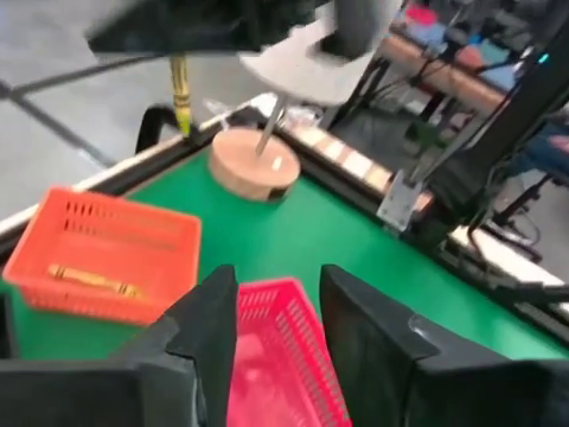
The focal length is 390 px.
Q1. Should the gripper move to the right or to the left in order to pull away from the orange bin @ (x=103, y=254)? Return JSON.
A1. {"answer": "right"}

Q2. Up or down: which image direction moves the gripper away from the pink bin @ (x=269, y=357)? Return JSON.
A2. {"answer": "up"}

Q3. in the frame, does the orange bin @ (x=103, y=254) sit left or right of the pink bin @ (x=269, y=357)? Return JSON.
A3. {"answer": "left"}

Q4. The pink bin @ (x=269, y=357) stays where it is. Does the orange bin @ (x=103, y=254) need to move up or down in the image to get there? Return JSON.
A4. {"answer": "down"}

